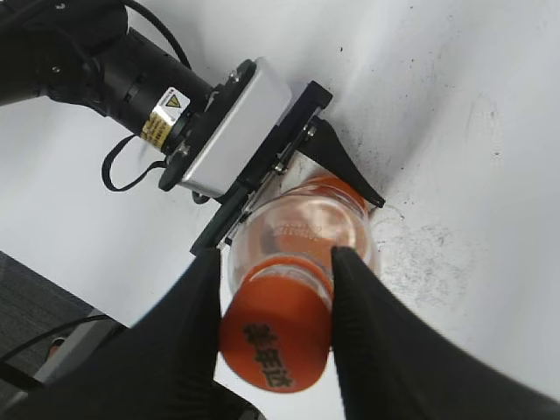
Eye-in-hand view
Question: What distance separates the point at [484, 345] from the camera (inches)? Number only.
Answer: 13.0

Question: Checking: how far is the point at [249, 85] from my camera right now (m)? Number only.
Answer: 0.201

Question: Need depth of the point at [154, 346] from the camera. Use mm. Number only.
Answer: 74

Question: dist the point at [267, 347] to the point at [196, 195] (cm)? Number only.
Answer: 19.9

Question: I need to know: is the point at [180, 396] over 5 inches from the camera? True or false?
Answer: false

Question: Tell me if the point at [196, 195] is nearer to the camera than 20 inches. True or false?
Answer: true

